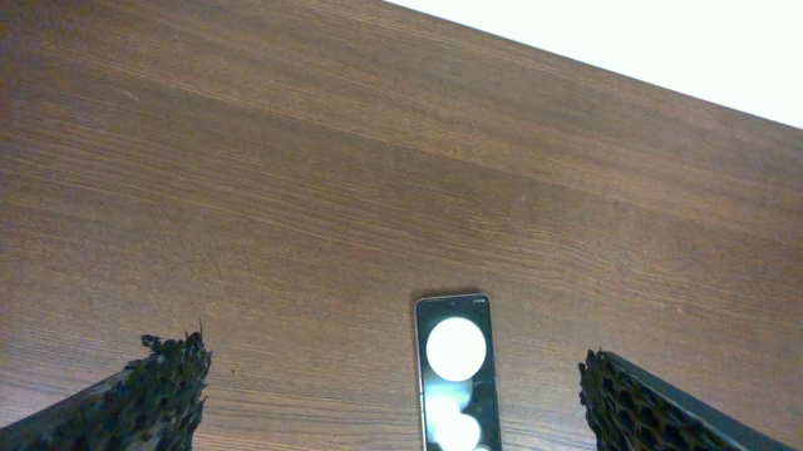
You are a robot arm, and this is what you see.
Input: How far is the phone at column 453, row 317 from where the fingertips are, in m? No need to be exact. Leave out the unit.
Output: 0.29
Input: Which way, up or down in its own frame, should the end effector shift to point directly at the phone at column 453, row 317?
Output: down
